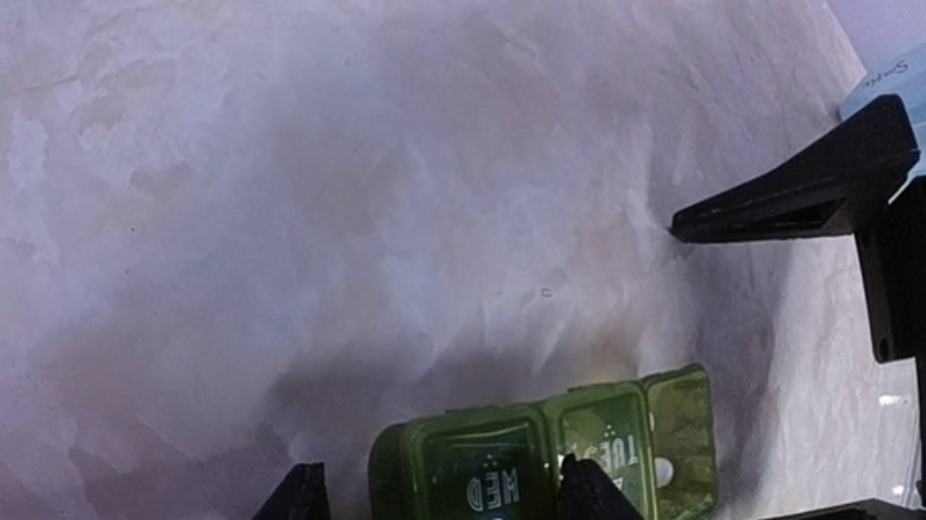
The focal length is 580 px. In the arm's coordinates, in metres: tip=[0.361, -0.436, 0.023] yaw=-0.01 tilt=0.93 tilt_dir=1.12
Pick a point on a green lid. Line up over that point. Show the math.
Green lid: at (678, 397)
Spot straight below the gripper: (442, 487)
Error right in the picture ~ 0.064 m
Error up in the picture ~ 0.014 m
Picture right, in the arm's axes = (cos(yaw), sin(yaw)) = (cos(-0.01), sin(-0.01)) = (1.000, -0.010)
Picture up, in the arm's axes = (-sin(yaw), cos(yaw)) = (0.010, 1.000)
Move = error right * picture right + error up * picture up = 0.064 * (1.000, -0.010) + 0.014 * (0.010, 1.000) = (0.064, 0.013) m
Target = tip + move = (0.361, -0.436) + (0.064, 0.013) = (0.425, -0.423) m
Distance to move = sqrt(0.064**2 + 0.013**2) = 0.065 m
Lined up already (within 0.02 m)? 0.065 >= 0.02, so no
